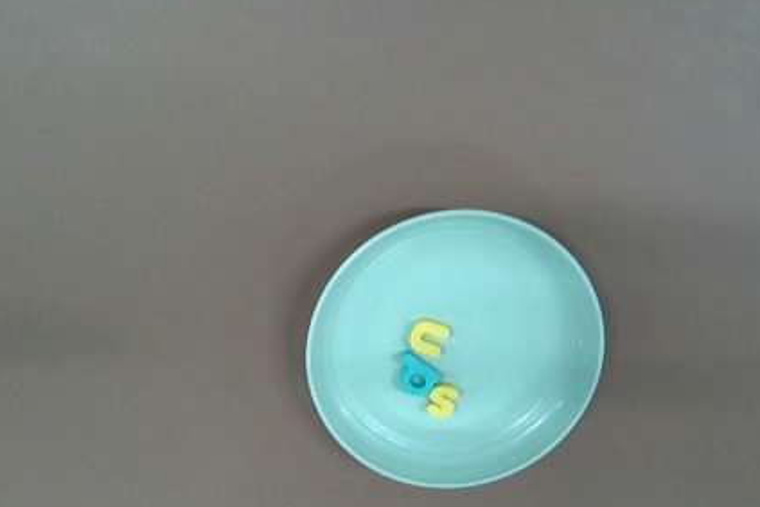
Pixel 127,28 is 0.0 centimetres above the tabletop.
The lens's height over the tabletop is 44.6 centimetres.
